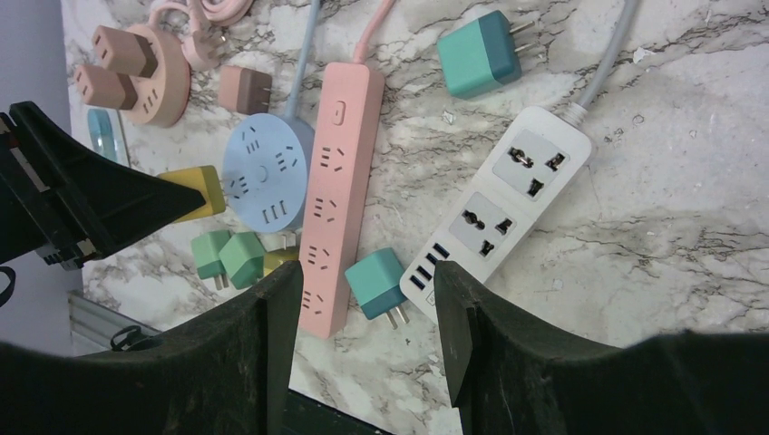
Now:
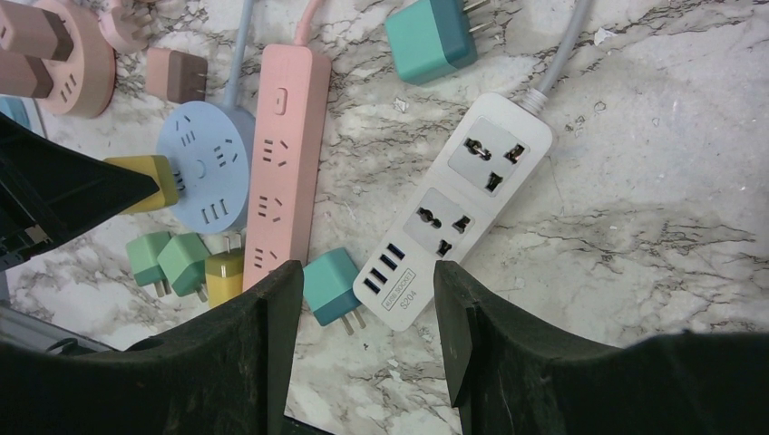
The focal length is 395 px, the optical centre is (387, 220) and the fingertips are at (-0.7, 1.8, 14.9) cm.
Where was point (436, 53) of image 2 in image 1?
[483, 70]
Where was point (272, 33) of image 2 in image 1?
[332, 52]
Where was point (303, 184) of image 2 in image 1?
[356, 188]
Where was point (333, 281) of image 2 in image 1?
[380, 278]
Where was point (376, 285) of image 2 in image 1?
[422, 282]
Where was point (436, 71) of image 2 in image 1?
[483, 86]
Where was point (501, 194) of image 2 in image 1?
[542, 199]
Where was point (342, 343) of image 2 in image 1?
[385, 337]
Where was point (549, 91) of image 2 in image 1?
[589, 105]
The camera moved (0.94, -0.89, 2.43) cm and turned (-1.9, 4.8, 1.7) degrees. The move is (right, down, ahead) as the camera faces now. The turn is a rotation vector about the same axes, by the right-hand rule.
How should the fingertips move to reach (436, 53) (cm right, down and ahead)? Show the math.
Match in image 1: (483, 70)
Lens distortion: small
With the camera's turn undone = (483, 70) rotated by (1.9, -4.8, -1.7) degrees = (445, 55)
Parallax in x = 445 - 436 = 9 px, too small to triangulate
Estimated depth ≈ 22.6 cm
Right of the camera = (x - centre x) * depth / focal length = (436 - 387) * 22.6 / 395 = 2.8 cm
Down from the camera = (y - centre y) * depth / focal length = (53 - 220) * 22.6 / 395 = -9.6 cm
From the fingertips = (right, down, depth) - fingertips = (2.8, -9.6, 22.6) - (-0.7, 1.8, 14.9) = (3.5, -11.4, 7.7) cm
Between the fingers? no
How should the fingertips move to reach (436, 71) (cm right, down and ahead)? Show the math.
Match in image 1: (483, 86)
Lens distortion: small
With the camera's turn undone = (483, 86) rotated by (1.9, -4.8, -1.7) degrees = (445, 71)
Parallax in x = 445 - 436 = 9 px, too small to triangulate
Estimated depth ≈ 23.6 cm
Right of the camera = (x - centre x) * depth / focal length = (436 - 387) * 23.6 / 395 = 2.9 cm
Down from the camera = (y - centre y) * depth / focal length = (71 - 220) * 23.6 / 395 = -8.9 cm
From the fingertips = (right, down, depth) - fingertips = (2.9, -8.9, 23.6) - (-0.7, 1.8, 14.9) = (3.6, -10.7, 8.7) cm
Between the fingers? no
